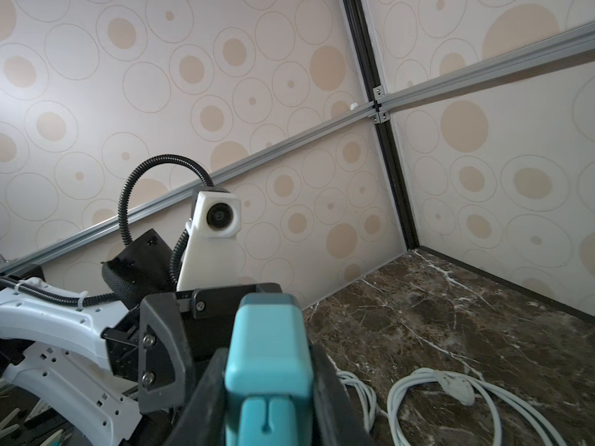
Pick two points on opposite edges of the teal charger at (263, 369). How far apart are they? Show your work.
Actual size: about 2.5 cm
Endpoints: (225, 369), (312, 369)
Apparent size = 312 - 225 = 87 px
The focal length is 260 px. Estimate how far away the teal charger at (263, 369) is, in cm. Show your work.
Depth = focal length * actual size / apparent size = 260 * 2.5 / 87 = 7.5 cm
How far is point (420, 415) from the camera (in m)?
0.408
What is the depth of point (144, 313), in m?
0.172
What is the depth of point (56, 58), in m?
0.560
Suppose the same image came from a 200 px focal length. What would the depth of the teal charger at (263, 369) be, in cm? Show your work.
Depth = focal length * actual size / apparent size = 200 * 2.5 / 87 = 5.7 cm
